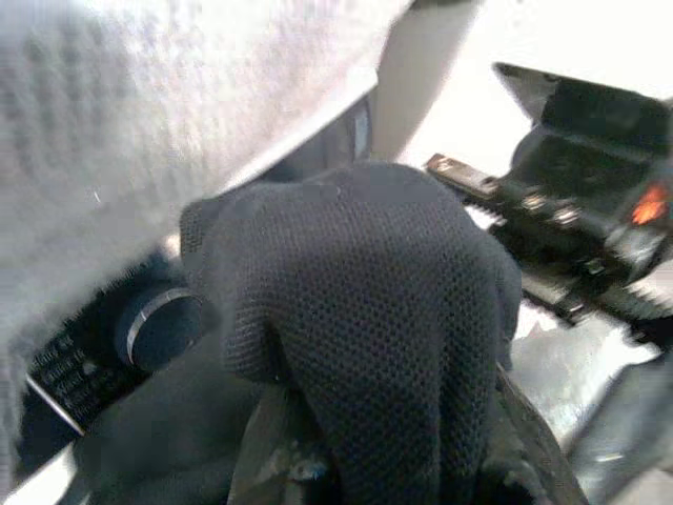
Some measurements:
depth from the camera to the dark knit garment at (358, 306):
0.06 meters.
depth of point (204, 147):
0.17 meters.
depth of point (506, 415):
0.06 meters.
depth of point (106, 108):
0.12 meters.
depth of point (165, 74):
0.13 meters.
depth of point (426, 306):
0.06 meters.
